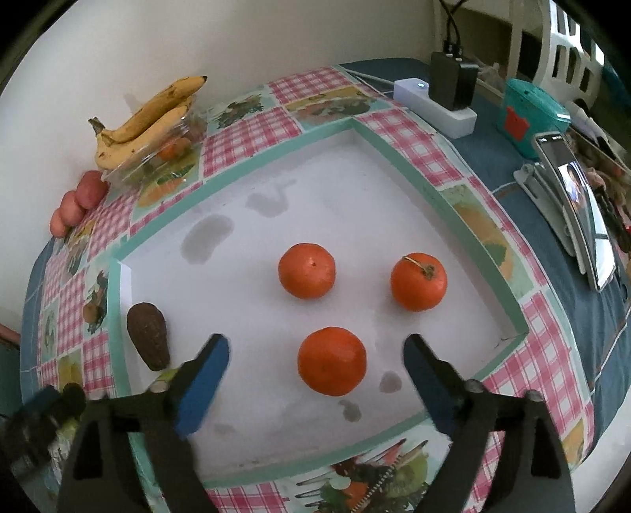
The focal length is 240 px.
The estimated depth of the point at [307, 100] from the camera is 29.3 centimeters.
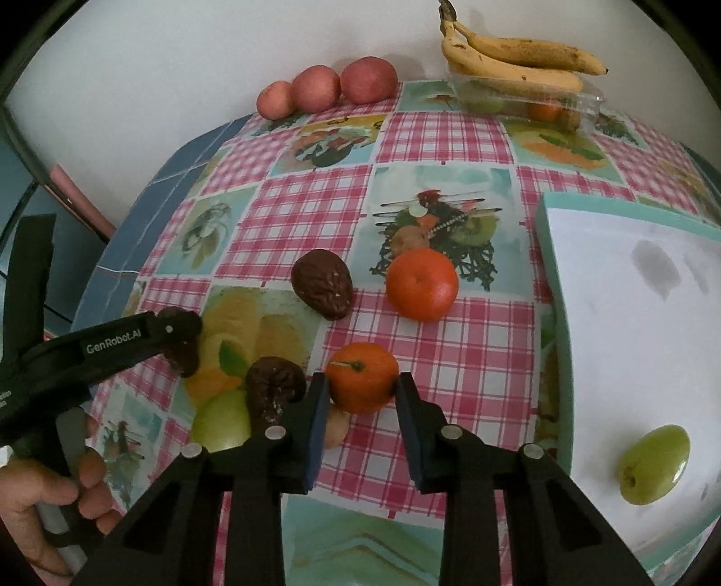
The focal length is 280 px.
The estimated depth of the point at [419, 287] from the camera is 13.5 centimeters.
